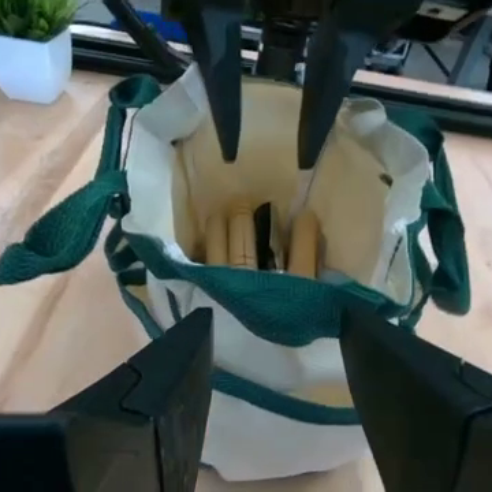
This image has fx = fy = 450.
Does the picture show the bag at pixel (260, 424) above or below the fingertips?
Below.
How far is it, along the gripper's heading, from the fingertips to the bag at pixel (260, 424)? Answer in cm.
1.9cm.
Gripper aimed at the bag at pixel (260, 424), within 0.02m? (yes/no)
No.
